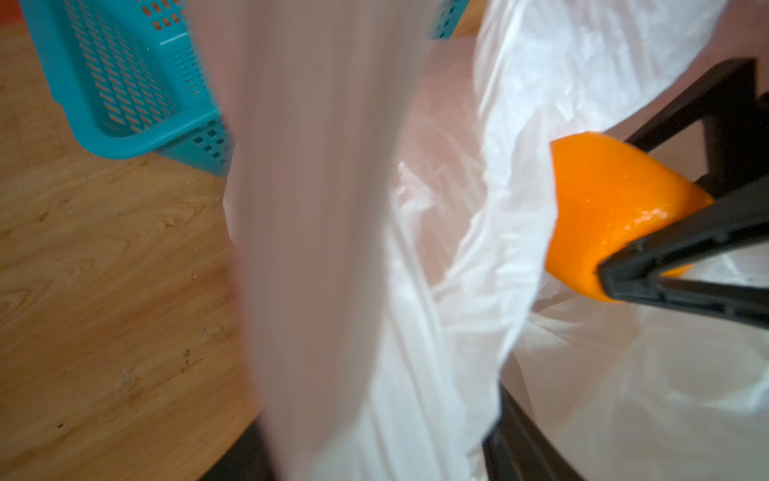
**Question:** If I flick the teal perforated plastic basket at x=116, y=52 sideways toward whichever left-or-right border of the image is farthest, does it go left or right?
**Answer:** Right

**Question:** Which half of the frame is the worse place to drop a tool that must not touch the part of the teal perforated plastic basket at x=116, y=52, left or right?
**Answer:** Left

